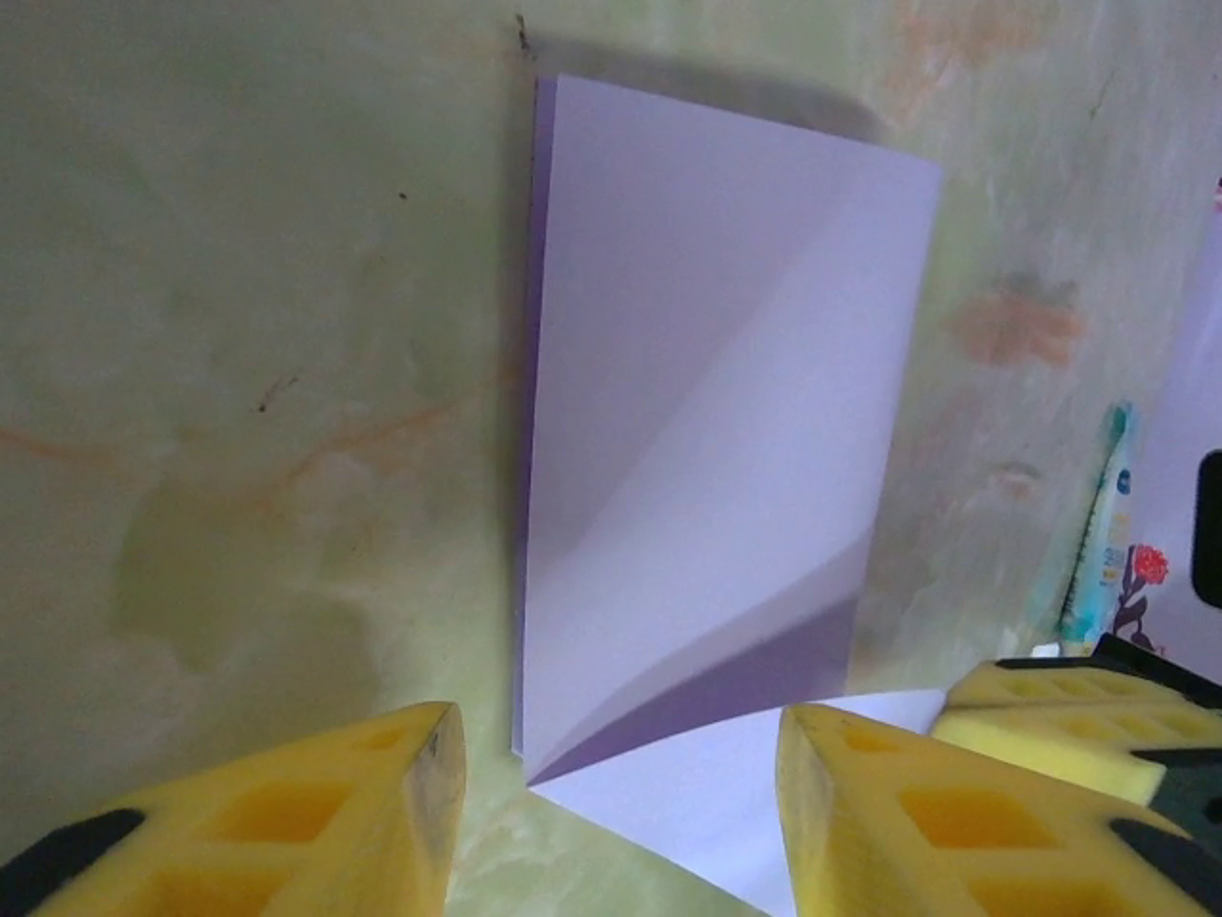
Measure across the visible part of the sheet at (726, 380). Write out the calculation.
True size ≈ 11.2 cm
Edge pixels: (712, 721), (738, 114)
Size in pixels = √((738 - 712)² + (721 - 114)²) = 608 px
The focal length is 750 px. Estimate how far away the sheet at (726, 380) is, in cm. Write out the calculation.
Depth = focal length × true size / size in pixels = 750 × 11.2 / 608 = 13.8 cm
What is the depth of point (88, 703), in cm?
7.2
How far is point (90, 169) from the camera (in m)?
0.063
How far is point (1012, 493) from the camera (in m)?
0.311
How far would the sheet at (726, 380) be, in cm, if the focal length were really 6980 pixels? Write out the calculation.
Depth = focal length × true size / size in pixels = 6980 × 11.2 / 608 = 128.6 cm
